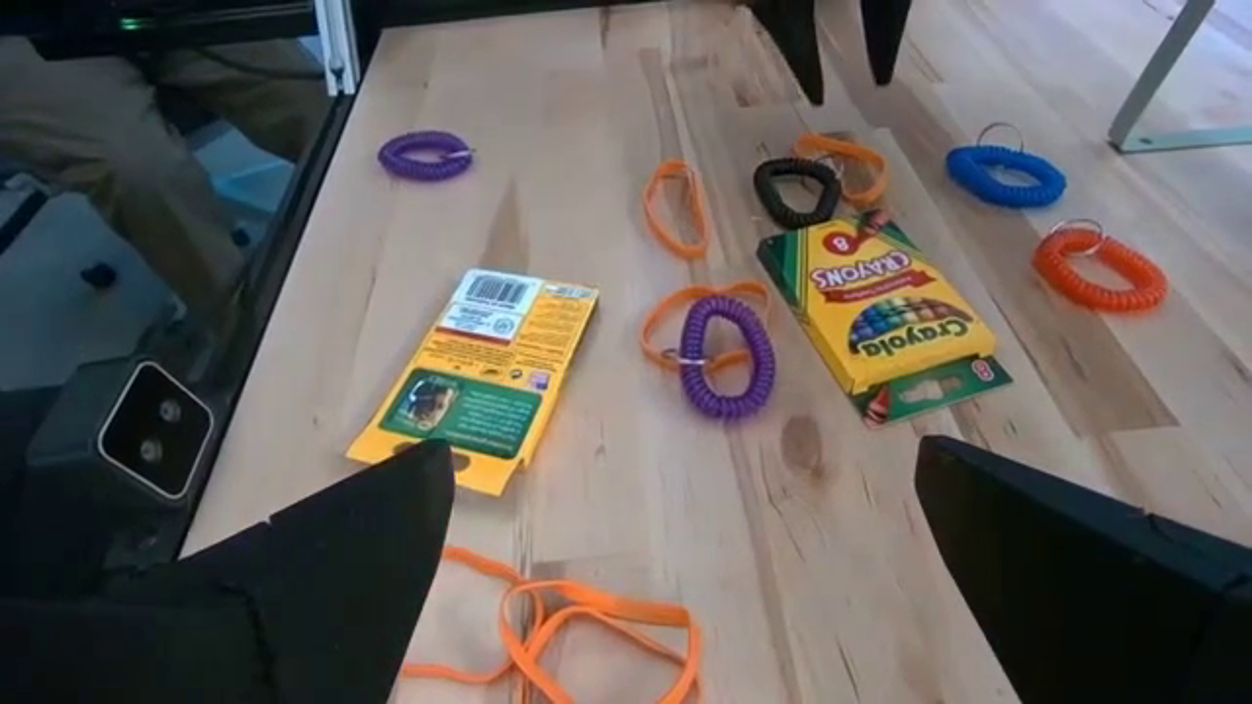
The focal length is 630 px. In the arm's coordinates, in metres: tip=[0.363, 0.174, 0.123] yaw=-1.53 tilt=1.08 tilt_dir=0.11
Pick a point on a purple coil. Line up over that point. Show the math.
Purple coil: pixel (441, 143)
Where the gripper would land: (720, 667)
Gap right in the image ≈ -0.154 m
Gap up in the image ≈ 0.308 m
Image right, in the arm's axes = (cos(yaw), sin(yaw)) = (cos(-1.53), sin(-1.53)) = (0.041, -0.999)
Image up, in the arm's axes = (-sin(yaw), cos(yaw)) = (0.999, 0.041)
Move = gap right × image right + gap up × image up = -0.154 × (0.041, -0.999) + 0.308 × (0.999, 0.041) = (0.301, 0.166) m
Goal = tip + move = (0.363, 0.174) + (0.301, 0.166) = (0.664, 0.340) m
Length of the move = √(0.301² + 0.166²) = 0.344 m
Already lined up (within 0.02 m)? 0.344 ≥ 0.02, so no
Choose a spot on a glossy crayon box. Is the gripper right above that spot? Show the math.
Glossy crayon box: pixel (902, 339)
Where the gripper would land: (720, 667)
Gap right in the image ≈ 0.090 m
Gap up in the image ≈ 0.128 m
Image right, in the arm's axes = (cos(yaw), sin(yaw)) = (cos(-1.53), sin(-1.53)) = (0.041, -0.999)
Image up, in the arm's axes = (-sin(yaw), cos(yaw)) = (0.999, 0.041)
Move = gap right × image right + gap up × image up = 0.090 × (0.041, -0.999) + 0.128 × (0.999, 0.041) = (0.132, -0.085) m
Goal = tip + move = (0.363, 0.174) + (0.132, -0.085) = (0.495, 0.089) m
Length of the move = √(0.132² + (-0.085)²) = 0.157 m
Lined up (within 0.02 m)? 0.157 ≥ 0.02, so no
